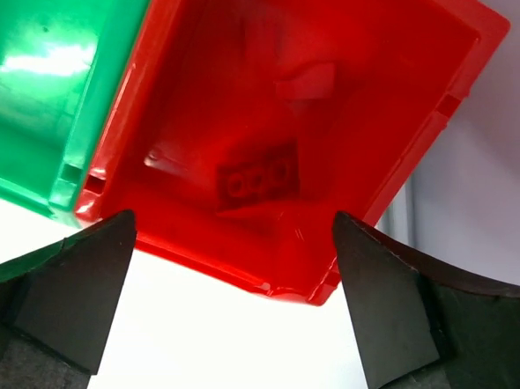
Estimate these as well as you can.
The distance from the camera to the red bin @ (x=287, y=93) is 20 cm.
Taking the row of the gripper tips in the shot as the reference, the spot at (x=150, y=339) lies below it.
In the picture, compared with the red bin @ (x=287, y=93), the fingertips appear lower.
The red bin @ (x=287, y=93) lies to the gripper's right.
